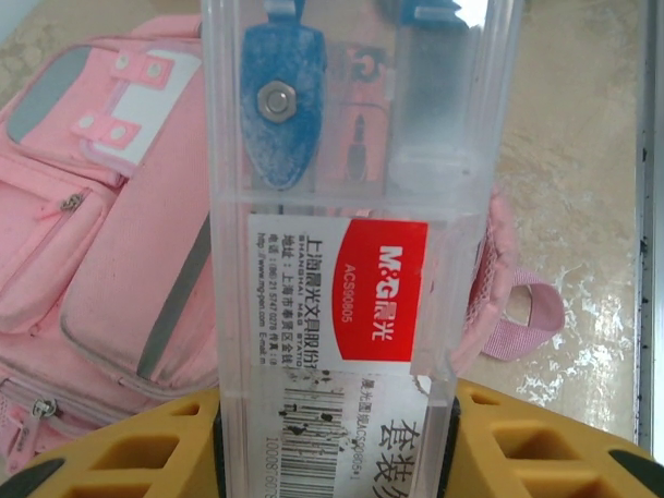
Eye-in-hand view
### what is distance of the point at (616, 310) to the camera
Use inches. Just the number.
11.1

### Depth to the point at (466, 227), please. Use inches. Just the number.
2.7

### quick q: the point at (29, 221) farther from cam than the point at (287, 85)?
Yes

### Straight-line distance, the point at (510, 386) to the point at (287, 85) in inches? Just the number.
10.3

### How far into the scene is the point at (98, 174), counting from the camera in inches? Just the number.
11.1

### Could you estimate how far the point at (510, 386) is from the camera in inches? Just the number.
10.5

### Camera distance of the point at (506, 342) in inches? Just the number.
11.0

